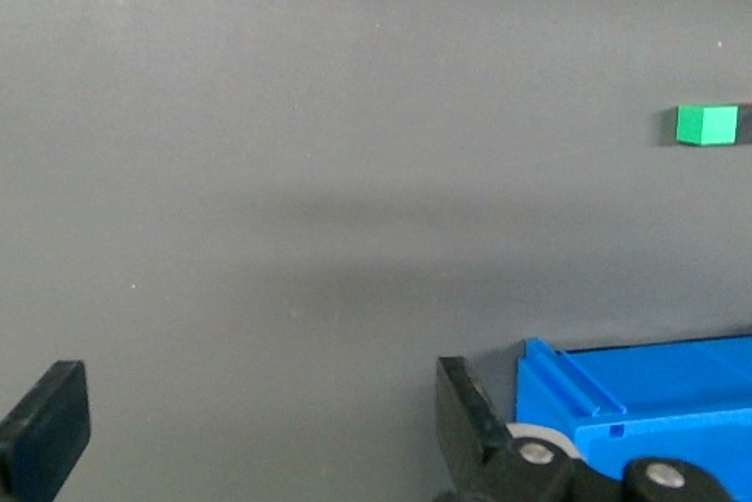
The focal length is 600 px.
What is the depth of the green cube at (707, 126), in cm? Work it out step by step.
Real size ≈ 3.9 cm
Edge pixels: (707, 105), (707, 145)
Size in the image = 145 - 105 = 40 px
Distance from the camera = focal length · real size / size in the image = 600 · 3.9 / 40 = 58.5 cm
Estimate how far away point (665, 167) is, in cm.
60.2
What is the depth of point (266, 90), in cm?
55.3
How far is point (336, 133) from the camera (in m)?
0.566
